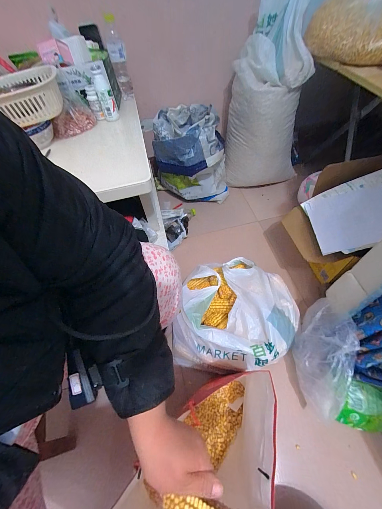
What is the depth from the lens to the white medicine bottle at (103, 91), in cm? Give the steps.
Opposite edges: (94, 62), (114, 121)
True span parallel to the image plane ≈ 21.9 cm
Span in pixels = √((114 - 94)² + (121 - 62)²) = 62 px
Focal length ≈ 210 px
Depth = focal length · true span / span in pixels = 210 · 21.9 / 62 = 74.2 cm
